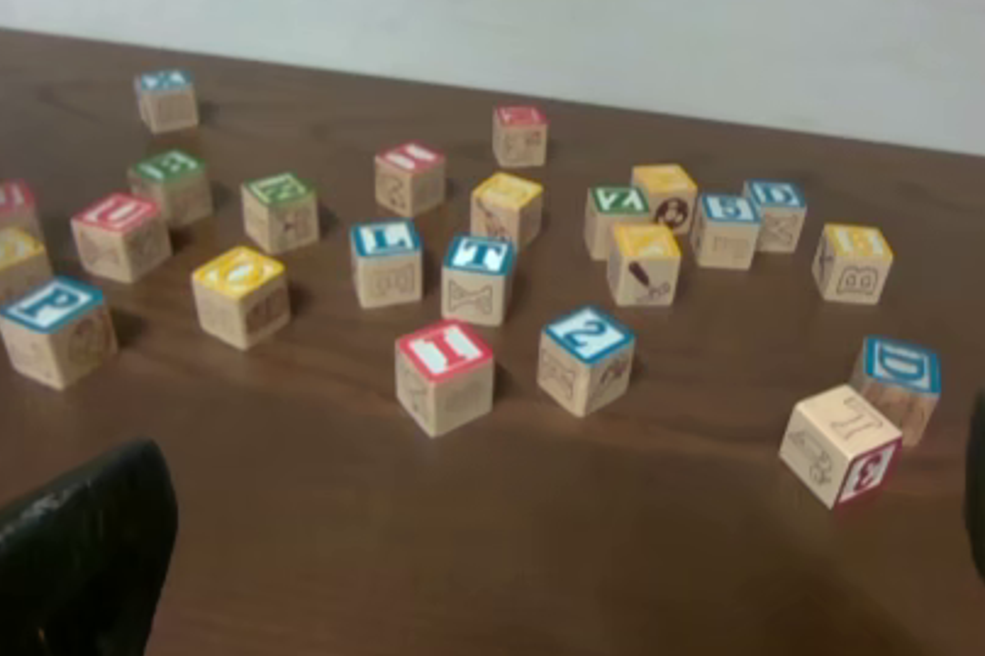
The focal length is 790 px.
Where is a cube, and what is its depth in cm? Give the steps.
Pixel: (442, 352)
Opposite edges: (444, 323), (444, 432)
Apparent size = 432 - 323 = 109 px
Actual size ≈ 4.4 cm
Distance = focal length · actual size / apparent size = 790 · 4.4 / 109 = 31.9 cm
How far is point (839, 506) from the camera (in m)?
0.306
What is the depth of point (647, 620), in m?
0.260
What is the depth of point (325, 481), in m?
0.297
